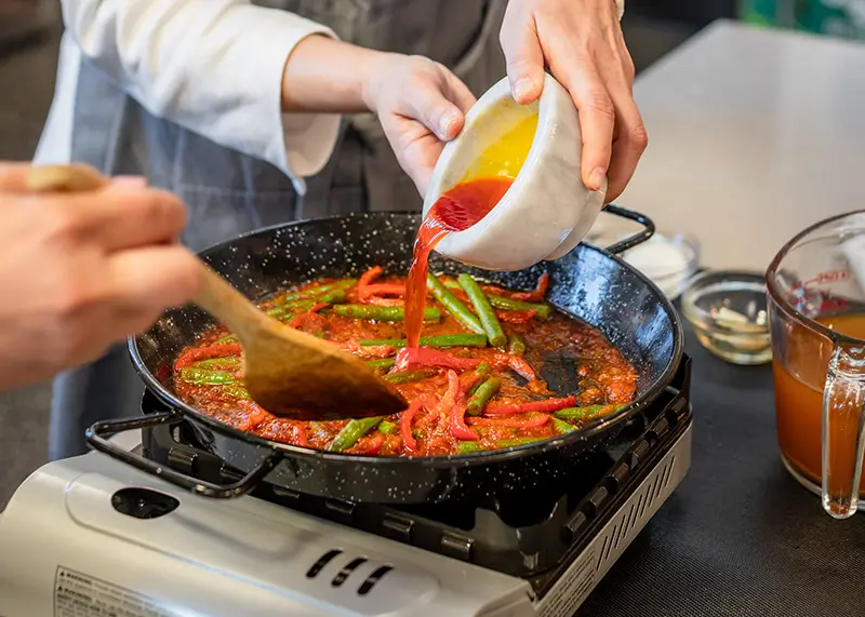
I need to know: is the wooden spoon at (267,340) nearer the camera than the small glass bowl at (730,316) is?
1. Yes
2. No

1

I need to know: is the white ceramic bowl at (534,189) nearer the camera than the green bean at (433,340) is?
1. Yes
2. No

1

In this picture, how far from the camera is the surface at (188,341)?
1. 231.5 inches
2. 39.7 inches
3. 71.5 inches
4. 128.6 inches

2

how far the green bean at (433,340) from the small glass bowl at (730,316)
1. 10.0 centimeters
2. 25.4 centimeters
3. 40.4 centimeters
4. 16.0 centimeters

2

